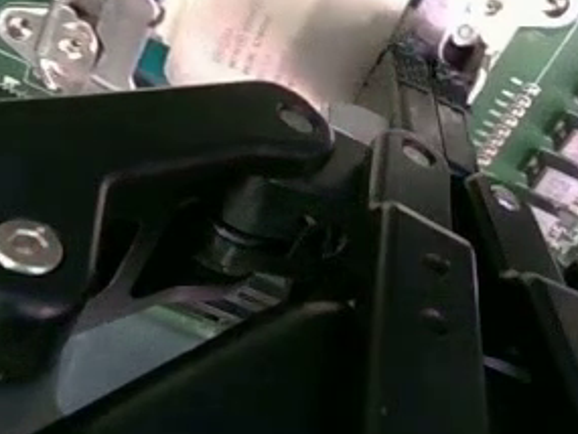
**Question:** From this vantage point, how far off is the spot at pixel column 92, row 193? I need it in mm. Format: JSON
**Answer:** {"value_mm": 83}

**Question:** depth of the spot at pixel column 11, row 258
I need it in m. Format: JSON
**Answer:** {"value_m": 0.072}

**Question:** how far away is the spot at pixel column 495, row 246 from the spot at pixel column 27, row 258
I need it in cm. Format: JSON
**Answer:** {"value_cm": 6.2}

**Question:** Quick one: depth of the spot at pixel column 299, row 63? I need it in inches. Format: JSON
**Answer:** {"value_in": 6.2}

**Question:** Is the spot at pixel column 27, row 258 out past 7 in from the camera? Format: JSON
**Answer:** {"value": false}

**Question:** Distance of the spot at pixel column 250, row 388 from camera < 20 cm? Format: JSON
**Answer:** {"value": true}

